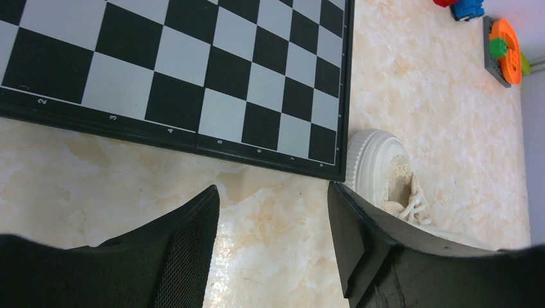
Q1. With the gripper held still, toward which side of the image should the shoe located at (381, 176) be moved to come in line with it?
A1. left

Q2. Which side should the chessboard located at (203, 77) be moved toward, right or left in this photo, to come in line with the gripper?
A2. right

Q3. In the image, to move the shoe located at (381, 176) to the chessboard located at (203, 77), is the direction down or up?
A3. up

